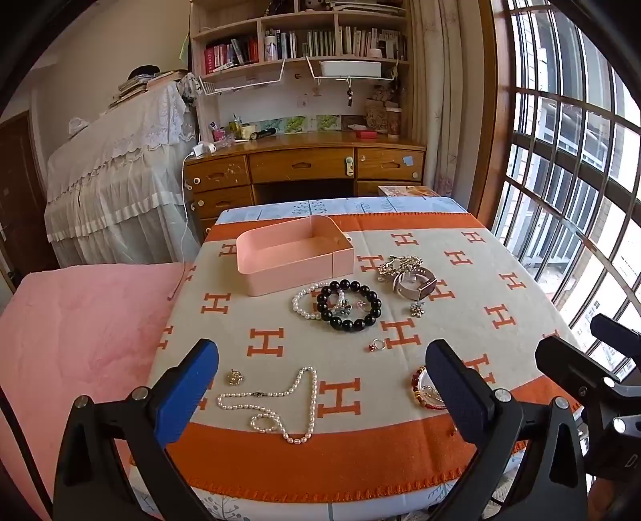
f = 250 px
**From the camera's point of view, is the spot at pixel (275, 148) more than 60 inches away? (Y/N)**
N

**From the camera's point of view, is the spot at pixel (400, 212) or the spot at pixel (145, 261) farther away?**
the spot at pixel (145, 261)

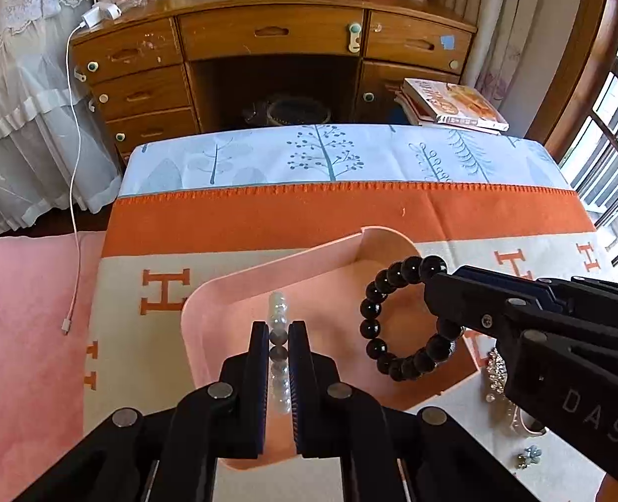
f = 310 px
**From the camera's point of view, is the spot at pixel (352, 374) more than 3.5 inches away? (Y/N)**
Y

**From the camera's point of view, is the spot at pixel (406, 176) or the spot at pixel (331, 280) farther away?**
the spot at pixel (406, 176)

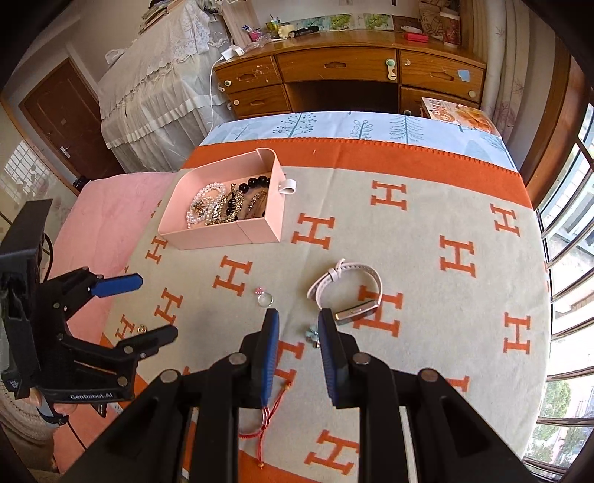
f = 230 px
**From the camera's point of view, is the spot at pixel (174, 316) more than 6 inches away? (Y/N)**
Y

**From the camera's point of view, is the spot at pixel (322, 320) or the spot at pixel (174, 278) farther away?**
the spot at pixel (174, 278)

